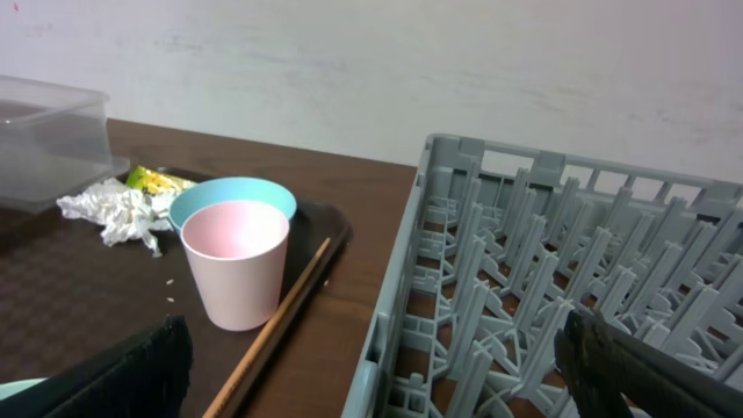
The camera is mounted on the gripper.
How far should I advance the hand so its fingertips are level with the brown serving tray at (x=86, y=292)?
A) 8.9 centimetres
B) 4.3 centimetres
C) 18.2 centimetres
C) 18.2 centimetres
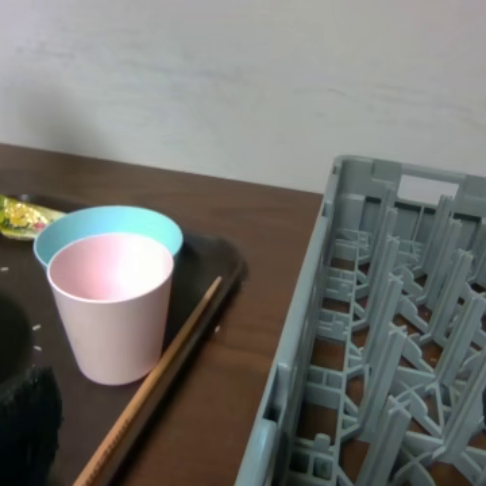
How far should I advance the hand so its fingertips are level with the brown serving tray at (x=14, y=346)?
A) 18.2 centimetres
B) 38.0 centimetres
A) 18.2 centimetres
